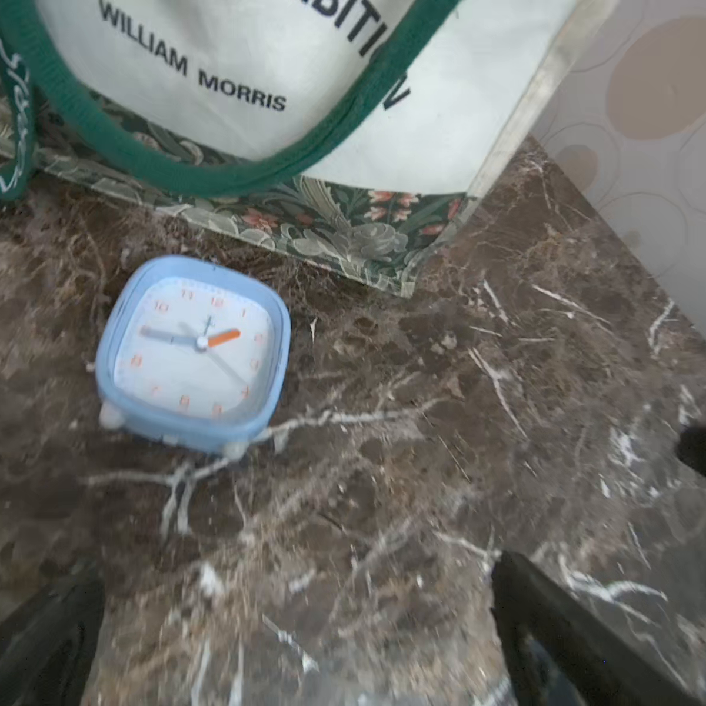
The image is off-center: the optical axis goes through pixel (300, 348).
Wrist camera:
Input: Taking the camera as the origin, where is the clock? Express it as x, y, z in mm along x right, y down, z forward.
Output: [-56, 1, 211]
